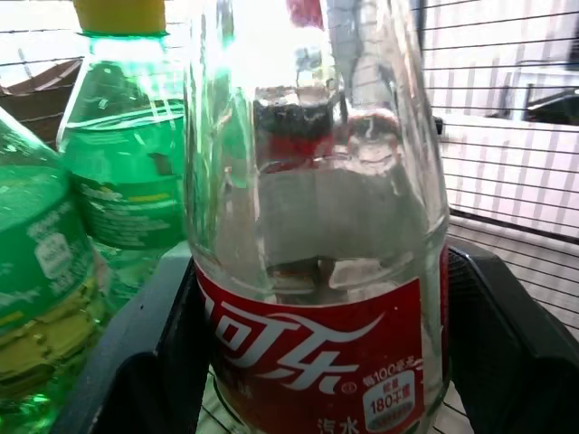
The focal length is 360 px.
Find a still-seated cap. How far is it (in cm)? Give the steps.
Pixel: (113, 17)
Opposite edges: (78, 17), (164, 17)
Apparent size = 164 - 78 = 86 px
Real size ≈ 2.5 cm
Depth = focal length * real size / apparent size = 360 * 2.5 / 86 = 10.5 cm
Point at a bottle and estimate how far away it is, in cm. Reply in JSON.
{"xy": [310, 354], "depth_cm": 6.1}
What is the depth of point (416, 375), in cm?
6.4
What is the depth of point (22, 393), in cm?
11.8
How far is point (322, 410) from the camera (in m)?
0.063
